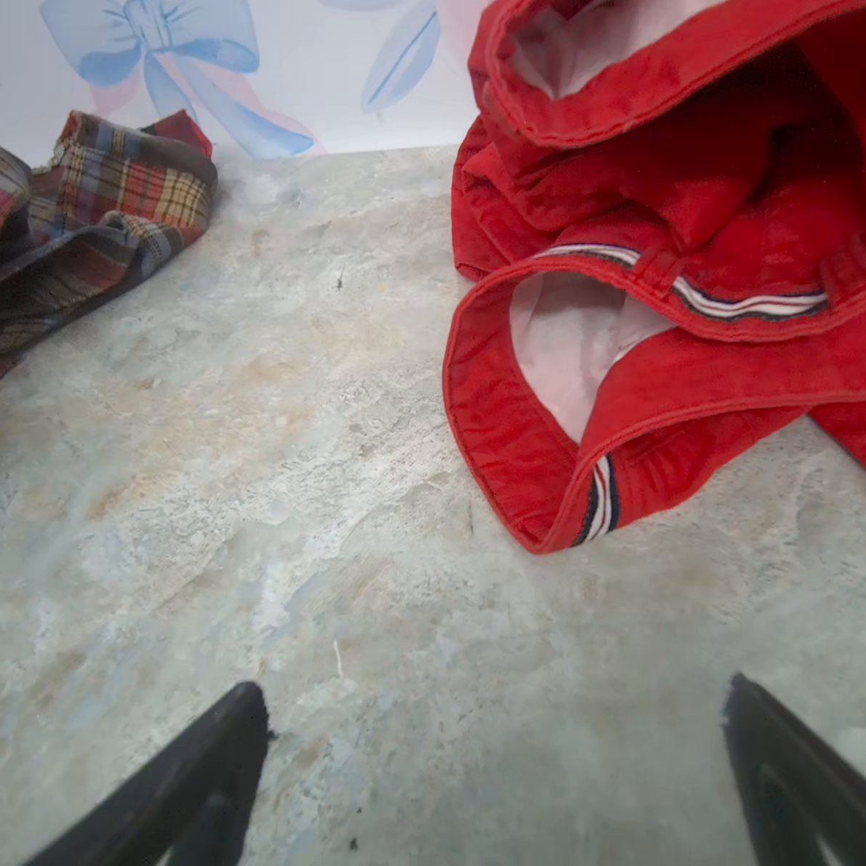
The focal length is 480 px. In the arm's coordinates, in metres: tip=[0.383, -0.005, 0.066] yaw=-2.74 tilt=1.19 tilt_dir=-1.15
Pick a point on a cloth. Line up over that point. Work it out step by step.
Cloth: pixel (815, 359)
Spot straight below the gripper: (505, 761)
Offset right in the picture ≈ 0.091 m
Offset up in the picture ≈ 0.080 m
Picture right, in the arm's axes = (cos(yaw), sin(yaw)) = (cos(-2.74), sin(-2.74)) = (-0.920, -0.391)
Picture up, in the arm's axes = (-sin(yaw), cos(yaw)) = (0.391, -0.920)
Move = offset right * picture right + offset up * picture up = 0.091 * (-0.920, -0.391) + 0.080 * (0.391, -0.920) = (-0.052, -0.109) m
Target = tip + move = (0.383, -0.005) + (-0.052, -0.109) = (0.331, -0.114) m
Length of the move = sqrt((-0.052)^2 + (-0.109)^2) = 0.121 m
Already lined up (within 0.02 m)? 0.121 >= 0.02, so no
